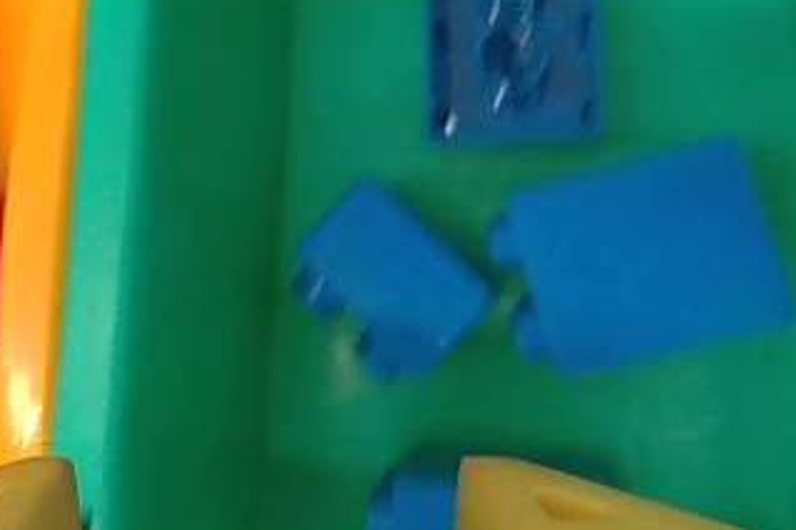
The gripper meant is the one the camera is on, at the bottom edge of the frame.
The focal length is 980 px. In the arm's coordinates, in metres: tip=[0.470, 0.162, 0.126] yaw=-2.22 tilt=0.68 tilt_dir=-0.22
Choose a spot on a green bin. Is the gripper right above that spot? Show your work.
Green bin: at (212, 155)
Where the gripper would land: (436, 399)
Error right in the picture ≈ -0.029 m
Error up in the picture ≈ 0.043 m
Picture right, in the arm's axes = (cos(yaw), sin(yaw)) = (cos(-2.22), sin(-2.22)) = (-0.605, -0.797)
Picture up, in the arm's axes = (-sin(yaw), cos(yaw)) = (0.797, -0.605)
Move = error right × picture right + error up × picture up = -0.029 × (-0.605, -0.797) + 0.043 × (0.797, -0.605) = (0.052, -0.003) m
Target = tip + move = (0.470, 0.162) + (0.052, -0.003) = (0.522, 0.159) m
Distance to move = √(0.052² + (-0.003)²) = 0.052 m
Lined up (within 0.02 m)? 0.052 ≥ 0.02, so no
